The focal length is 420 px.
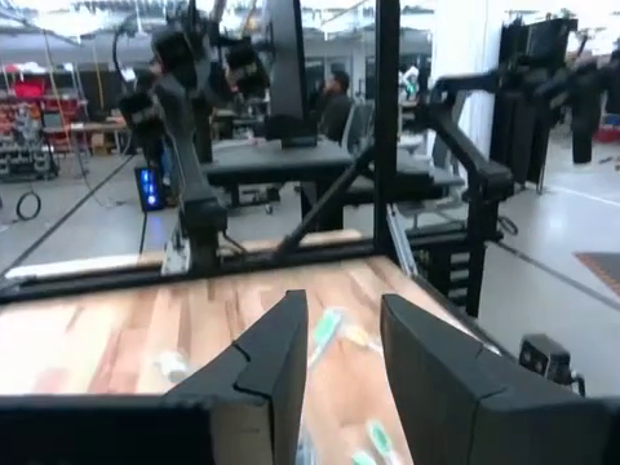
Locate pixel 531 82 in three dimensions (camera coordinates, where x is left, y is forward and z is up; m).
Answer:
(-0.389, 0.736, 0.265)

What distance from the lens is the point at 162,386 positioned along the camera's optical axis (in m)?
0.511

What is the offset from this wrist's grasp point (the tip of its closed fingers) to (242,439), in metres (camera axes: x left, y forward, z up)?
(0.016, -0.064, -0.003)

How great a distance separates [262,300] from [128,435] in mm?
682

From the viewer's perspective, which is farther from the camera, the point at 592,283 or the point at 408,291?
the point at 592,283

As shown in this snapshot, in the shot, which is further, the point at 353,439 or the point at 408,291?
the point at 408,291

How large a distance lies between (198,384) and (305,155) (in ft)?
3.929

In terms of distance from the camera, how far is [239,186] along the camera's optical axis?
1127 millimetres

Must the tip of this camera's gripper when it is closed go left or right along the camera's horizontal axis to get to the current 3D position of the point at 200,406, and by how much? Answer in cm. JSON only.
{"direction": "left", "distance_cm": 1.8}

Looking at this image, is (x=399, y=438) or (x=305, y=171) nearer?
(x=399, y=438)

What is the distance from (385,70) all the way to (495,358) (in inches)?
29.20

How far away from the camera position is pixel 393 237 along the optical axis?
83.2 cm

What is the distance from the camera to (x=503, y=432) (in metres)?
0.051

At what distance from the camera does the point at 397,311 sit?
0.093 m

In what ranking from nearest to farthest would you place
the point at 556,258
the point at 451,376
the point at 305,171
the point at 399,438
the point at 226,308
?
1. the point at 451,376
2. the point at 399,438
3. the point at 226,308
4. the point at 305,171
5. the point at 556,258

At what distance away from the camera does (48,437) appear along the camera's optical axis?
36 mm

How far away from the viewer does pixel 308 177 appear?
1.148 meters

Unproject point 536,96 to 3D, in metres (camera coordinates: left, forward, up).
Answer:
(-0.382, 0.707, 0.230)

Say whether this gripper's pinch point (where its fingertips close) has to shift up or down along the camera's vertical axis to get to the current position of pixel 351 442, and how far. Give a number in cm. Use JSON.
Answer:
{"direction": "down", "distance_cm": 19.4}

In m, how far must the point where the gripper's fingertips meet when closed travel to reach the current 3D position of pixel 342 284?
0.647

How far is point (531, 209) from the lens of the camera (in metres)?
3.649

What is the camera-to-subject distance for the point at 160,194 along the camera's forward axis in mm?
3652

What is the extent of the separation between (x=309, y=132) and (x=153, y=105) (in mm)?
862

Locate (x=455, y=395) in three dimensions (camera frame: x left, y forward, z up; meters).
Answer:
(-0.022, 0.064, -0.025)

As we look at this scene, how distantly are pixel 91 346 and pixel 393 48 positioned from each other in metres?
0.675

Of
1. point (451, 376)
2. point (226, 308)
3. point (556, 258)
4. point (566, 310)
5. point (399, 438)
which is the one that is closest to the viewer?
point (451, 376)

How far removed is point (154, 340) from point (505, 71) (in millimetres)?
768
